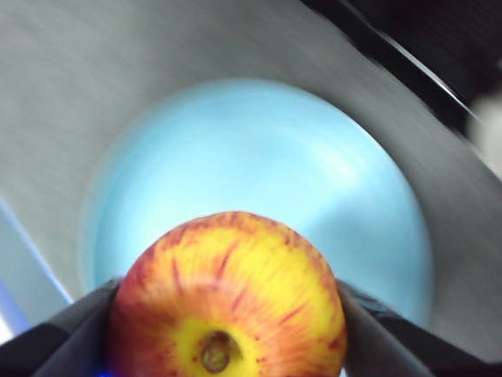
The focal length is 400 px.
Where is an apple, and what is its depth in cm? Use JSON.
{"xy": [229, 304], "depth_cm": 9.7}
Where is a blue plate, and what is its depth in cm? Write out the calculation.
Location: (260, 147)
Endpoints: (97, 178), (419, 210)
Span in pixels = sqrt((419 - 97)**2 + (210 - 178)**2) = 324 px
True span ~ 20.6 cm
Distance from the camera = focal length * true span / span in pixels = 400 * 20.6 / 324 = 25.4 cm
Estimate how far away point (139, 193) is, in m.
0.264
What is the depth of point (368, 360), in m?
0.103
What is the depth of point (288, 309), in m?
0.098
